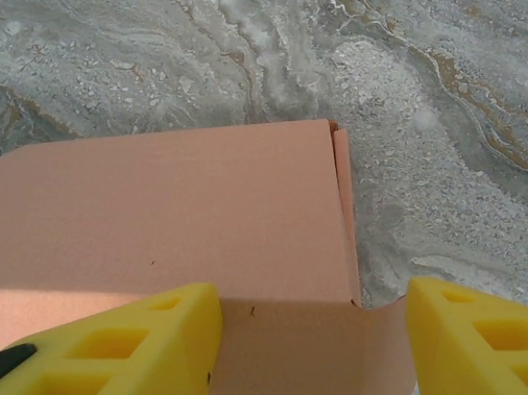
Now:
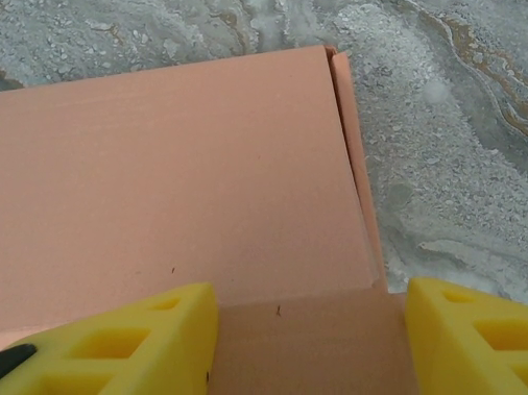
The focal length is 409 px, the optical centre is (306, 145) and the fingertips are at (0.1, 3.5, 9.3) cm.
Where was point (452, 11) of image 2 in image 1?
[438, 46]
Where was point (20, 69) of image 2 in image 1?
[53, 105]
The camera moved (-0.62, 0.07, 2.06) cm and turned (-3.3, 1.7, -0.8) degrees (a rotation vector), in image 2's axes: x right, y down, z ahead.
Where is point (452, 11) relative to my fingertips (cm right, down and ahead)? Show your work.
Same point in image 1: (438, 46)
Lens distortion: small
Without the rotation = (438, 46) rotated by (3.3, -1.7, 0.8) degrees = (428, 24)
Disparity in x = 428 - 452 = -24 px
Pixels from centre = 428 - 306 = 122 px
Depth = (focal length · move right - pixels from centre · move ahead) / disparity = (409 · (-0.62) - 122 · 2.06) / (-24) = (-253.58 - 251.32) / (-24) = -504.9 / (-24) = 21.0 cm
Right of the camera = (x - centre x) · depth / focal length = (452 - 306) · 21.0 / 409 = 7.5 cm
Down from the camera = (y - centre y) · depth / focal length = (11 - 145) · 21.0 / 409 = -6.9 cm
From the fingertips = (right, down, depth) - fingertips = (7.5, -6.9, 21.0) - (0.1, 3.5, 9.3) = (7.4, -10.4, 11.7) cm
If I closed now, would that point be between the fingertips? no
